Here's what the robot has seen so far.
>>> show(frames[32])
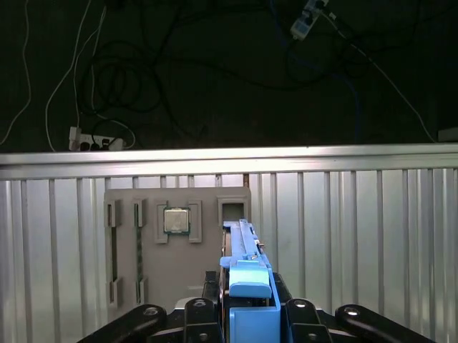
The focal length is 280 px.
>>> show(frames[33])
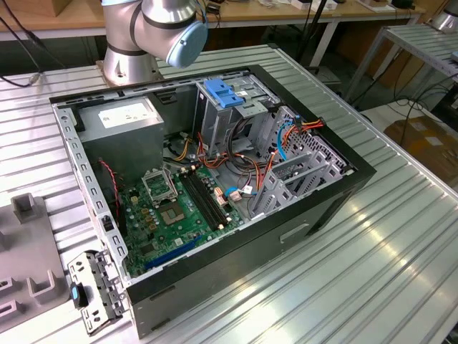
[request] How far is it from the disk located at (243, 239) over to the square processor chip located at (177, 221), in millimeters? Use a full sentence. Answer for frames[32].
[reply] The disk located at (243, 239) and the square processor chip located at (177, 221) sit about 208mm from each other.
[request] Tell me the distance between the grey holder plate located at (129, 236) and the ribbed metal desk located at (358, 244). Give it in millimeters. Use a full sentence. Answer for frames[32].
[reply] distance from the grey holder plate located at (129, 236) to the ribbed metal desk located at (358, 244) is roughly 333mm
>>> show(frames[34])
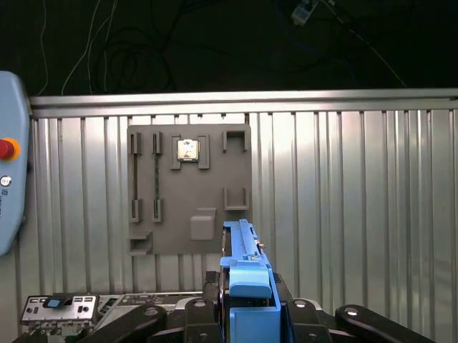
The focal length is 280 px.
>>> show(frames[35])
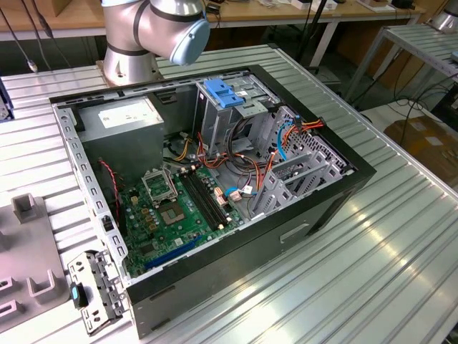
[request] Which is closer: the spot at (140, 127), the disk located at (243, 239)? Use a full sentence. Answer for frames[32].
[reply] The spot at (140, 127) and the disk located at (243, 239) differ in depth, and the closer of them is the disk located at (243, 239).
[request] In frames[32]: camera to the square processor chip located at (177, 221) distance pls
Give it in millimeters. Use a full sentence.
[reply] The distance from the camera to the square processor chip located at (177, 221) comes out to 388mm.
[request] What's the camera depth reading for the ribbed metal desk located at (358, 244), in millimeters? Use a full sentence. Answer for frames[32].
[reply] Along the camera's viewing axis, the ribbed metal desk located at (358, 244) is 419mm out.
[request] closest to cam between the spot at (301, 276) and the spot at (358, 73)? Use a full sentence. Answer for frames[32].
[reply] Of the spot at (301, 276) and the spot at (358, 73), the lower depth value goes to the spot at (301, 276).
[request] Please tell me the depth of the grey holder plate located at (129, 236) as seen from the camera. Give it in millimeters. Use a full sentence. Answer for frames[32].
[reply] The grey holder plate located at (129, 236) has a depth from the camera of 397mm.
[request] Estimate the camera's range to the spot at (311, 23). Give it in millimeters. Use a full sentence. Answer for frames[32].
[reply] Along the camera's viewing axis, the spot at (311, 23) is 1242mm out.
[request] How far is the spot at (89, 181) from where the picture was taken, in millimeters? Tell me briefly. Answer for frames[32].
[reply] The depth at the spot at (89, 181) is 402mm.
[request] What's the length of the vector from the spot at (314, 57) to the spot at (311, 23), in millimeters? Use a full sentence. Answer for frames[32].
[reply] Measured point to point, the spot at (314, 57) and the spot at (311, 23) are 150mm apart.
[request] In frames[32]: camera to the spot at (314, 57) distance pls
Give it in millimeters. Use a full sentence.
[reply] Along the camera's viewing axis, the spot at (314, 57) is 1253mm out.
